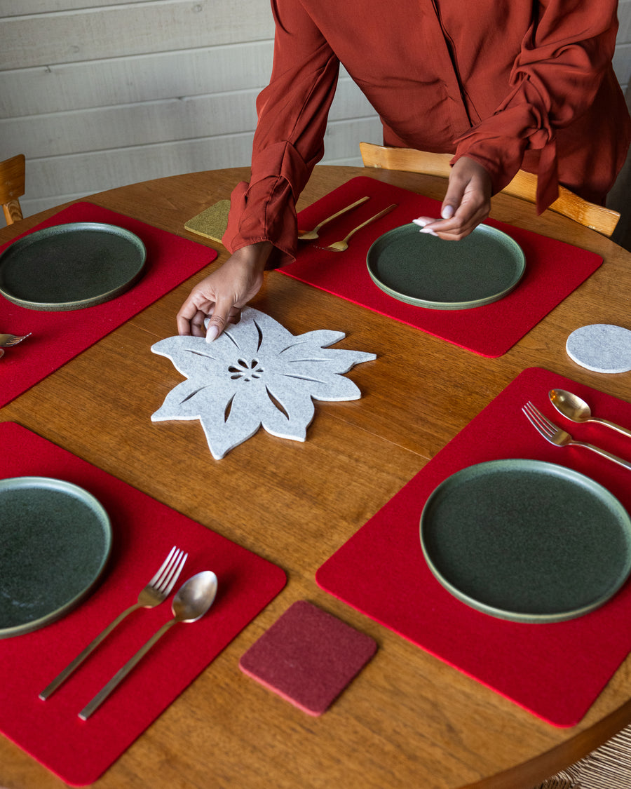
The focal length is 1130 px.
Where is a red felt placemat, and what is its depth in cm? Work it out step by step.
Position in the image: (446, 325)
Edge pixels: (300, 228), (560, 301)
Span in pixels = sqrt((560 - 300)**2 + (301 - 228)**2) = 270 px
Actual span ~ 36.0 cm
Distance = focal length * actual span / span in pixels = 1130 * 36.0 / 270 = 150.7 cm
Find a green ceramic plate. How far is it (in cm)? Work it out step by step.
Position in the image: (446, 267)
Edge pixels: (368, 266), (524, 269)
Span in pixels = sqrt((524 - 368)**2 + (269 - 266)**2) = 156 px
Actual span ~ 20.9 cm
Distance = focal length * actual span / span in pixels = 1130 * 20.9 / 156 = 151.4 cm
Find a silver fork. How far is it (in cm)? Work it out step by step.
Position in the image: (144, 602)
Edge pixels: (41, 698), (188, 555)
Span in pixels = sqrt((188 - 41)**2 + (698 - 555)**2) = 205 px
Actual span ~ 20.0 cm
Distance = focal length * actual span / span in pixels = 1130 * 20.0 / 205 = 110.2 cm
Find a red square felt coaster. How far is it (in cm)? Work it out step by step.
Position in the image: (308, 657)
Edge pixels: (239, 667), (376, 648)
Span in pixels = sqrt((376 - 239)**2 + (667 - 648)**2) = 138 px
Actual span ~ 12.9 cm
Distance = focal length * actual span / span in pixels = 1130 * 12.9 / 138 = 105.6 cm
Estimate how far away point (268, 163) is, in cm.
159.8
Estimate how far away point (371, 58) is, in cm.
166.9
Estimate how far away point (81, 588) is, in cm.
110.5
